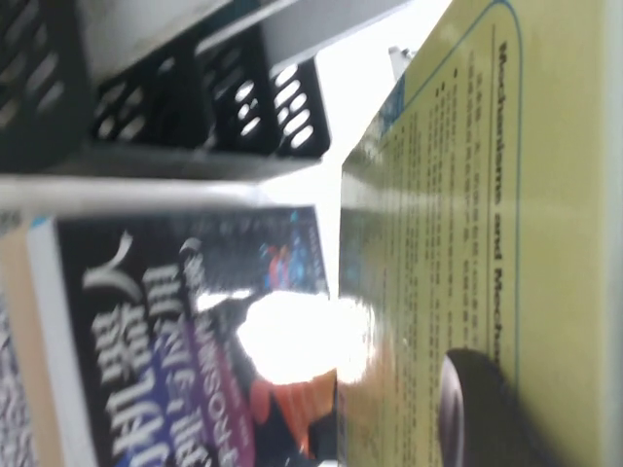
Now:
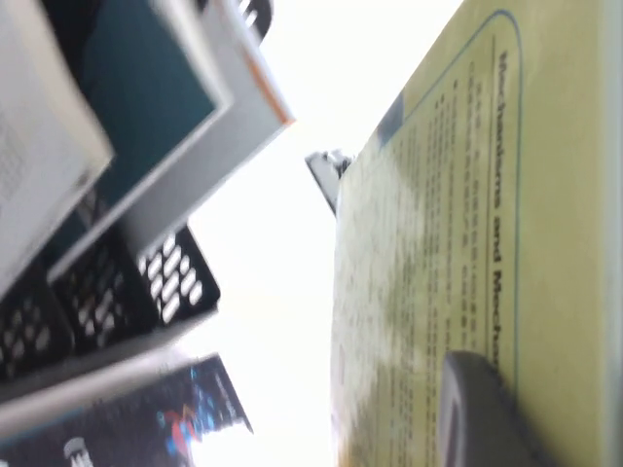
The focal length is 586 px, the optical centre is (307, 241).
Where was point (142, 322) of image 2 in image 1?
[259, 145]
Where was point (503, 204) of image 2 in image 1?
moved
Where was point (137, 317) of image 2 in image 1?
[255, 138]
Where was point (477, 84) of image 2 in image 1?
moved
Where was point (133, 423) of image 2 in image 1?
[242, 244]
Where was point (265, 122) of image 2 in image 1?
out of view
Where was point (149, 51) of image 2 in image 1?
out of view
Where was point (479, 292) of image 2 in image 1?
moved
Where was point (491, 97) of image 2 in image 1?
moved
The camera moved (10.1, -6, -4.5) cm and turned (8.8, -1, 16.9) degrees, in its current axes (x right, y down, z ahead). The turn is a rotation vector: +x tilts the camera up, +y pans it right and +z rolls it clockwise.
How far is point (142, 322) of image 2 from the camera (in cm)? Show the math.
Match in image 1: (259, 145)
Lens distortion: small
With the camera's turn undone = (259, 145) rotated by (-8.8, 1, -16.9) degrees = (257, 251)
Shift in x = 257 − 142 = 115 px
Pixels from centre = 257 − 307 = -50 px
Depth = (focal length × move right − pixels from centre × move ahead) ÷ shift = (586 × 10.1 − (-50) × (-4.5)) ÷ 115 = (5918.6 − 225) ÷ 115 = 5693.6 ÷ 115 = 49.5 cm
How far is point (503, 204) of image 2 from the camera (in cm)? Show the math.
Match in image 1: it moved, so can't triangulate
Estimated depth ≈ 10.1 cm
